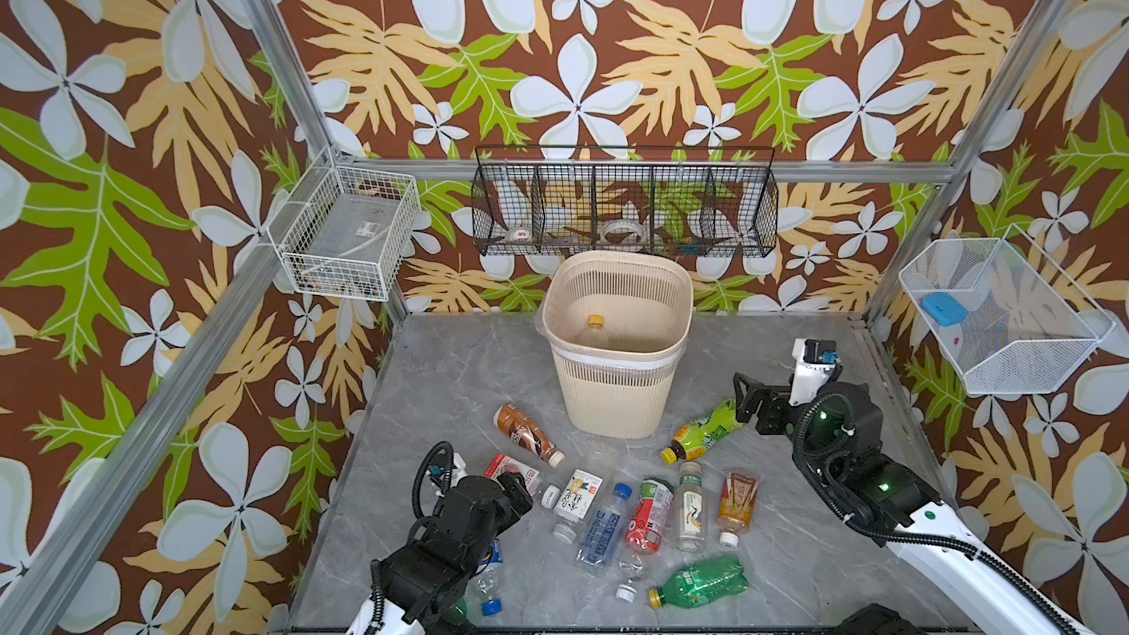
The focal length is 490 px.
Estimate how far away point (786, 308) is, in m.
1.25
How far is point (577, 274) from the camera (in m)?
0.94
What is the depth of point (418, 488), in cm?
65.1
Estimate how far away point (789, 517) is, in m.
0.91
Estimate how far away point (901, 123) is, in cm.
89.1
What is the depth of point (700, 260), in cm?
113.1
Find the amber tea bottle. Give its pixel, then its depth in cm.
(738, 492), 87.6 cm
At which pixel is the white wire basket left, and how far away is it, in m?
(345, 232), 0.863 m
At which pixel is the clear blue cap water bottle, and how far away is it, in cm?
(598, 543), 82.1 cm
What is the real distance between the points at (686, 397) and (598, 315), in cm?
26.1
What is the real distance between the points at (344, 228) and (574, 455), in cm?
59.0
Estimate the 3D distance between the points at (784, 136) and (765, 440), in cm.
58.3
